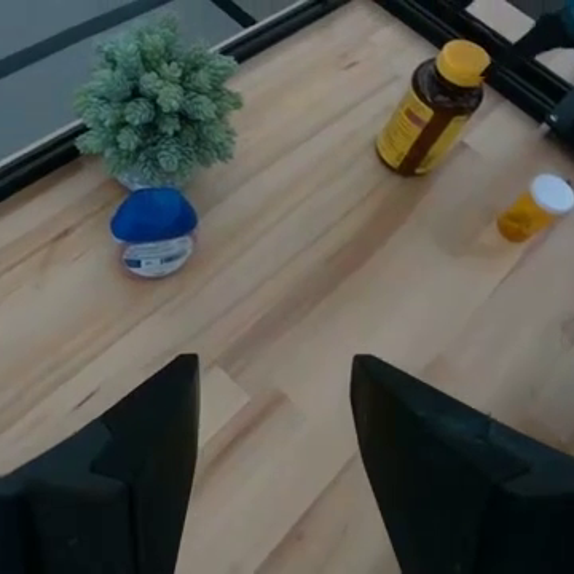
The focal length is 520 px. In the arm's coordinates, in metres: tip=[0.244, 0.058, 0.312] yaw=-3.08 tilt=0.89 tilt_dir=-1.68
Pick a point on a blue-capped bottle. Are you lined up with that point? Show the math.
Blue-capped bottle: at (153, 224)
Where the gripper would land if lowered vertically: (163, 529)
Gap right in the picture ≈ -0.029 m
Gap up in the picture ≈ 0.210 m
Picture right, in the arm's axes = (cos(yaw), sin(yaw)) = (cos(-3.08), sin(-3.08)) = (-0.998, -0.062)
Picture up, in the arm's axes = (-sin(yaw), cos(yaw)) = (0.062, -0.998)
Move = gap right * picture right + gap up * picture up = -0.029 * (-0.998, -0.062) + 0.210 * (0.062, -0.998) = (0.042, -0.208) m
Target = tip + move = (0.244, 0.058) + (0.042, -0.208) = (0.286, -0.150) m
Distance to move = sqrt(0.042^2 + (-0.208)^2) = 0.212 m
Lined up (within 0.02 m)? 0.212 >= 0.02, so no
